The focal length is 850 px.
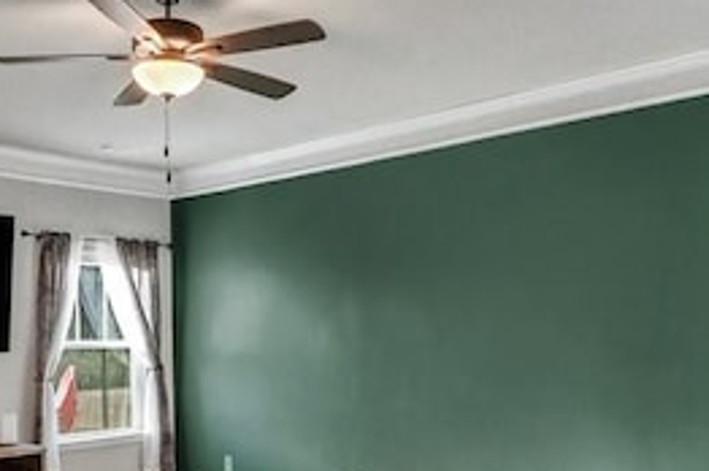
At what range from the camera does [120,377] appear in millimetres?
6548

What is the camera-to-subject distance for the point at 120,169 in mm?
6534

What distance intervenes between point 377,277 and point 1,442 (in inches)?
112

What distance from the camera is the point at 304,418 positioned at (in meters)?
6.02

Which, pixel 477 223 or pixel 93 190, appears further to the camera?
pixel 93 190

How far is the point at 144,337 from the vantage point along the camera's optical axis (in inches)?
258

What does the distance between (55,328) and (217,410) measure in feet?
4.80

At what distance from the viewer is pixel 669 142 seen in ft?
15.5

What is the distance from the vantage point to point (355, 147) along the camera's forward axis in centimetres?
589

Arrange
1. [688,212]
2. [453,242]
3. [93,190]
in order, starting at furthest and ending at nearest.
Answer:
1. [93,190]
2. [453,242]
3. [688,212]

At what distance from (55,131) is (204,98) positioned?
47.3 inches

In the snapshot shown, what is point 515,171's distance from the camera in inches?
206

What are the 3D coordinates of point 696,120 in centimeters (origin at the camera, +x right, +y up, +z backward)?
(168, 54, -464)

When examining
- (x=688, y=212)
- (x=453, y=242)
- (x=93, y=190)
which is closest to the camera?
(x=688, y=212)

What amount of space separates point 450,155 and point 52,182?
285 cm

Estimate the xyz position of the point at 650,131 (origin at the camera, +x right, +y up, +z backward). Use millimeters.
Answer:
(1508, 510, -4777)

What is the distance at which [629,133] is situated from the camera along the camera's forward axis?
15.9ft

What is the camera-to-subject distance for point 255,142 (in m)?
5.99

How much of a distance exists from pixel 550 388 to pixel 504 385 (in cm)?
28

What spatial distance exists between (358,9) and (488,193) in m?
1.94

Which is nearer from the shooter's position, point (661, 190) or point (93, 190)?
point (661, 190)

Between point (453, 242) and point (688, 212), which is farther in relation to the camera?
point (453, 242)

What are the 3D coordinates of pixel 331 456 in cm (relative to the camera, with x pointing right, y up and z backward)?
(-17, -155, -585)
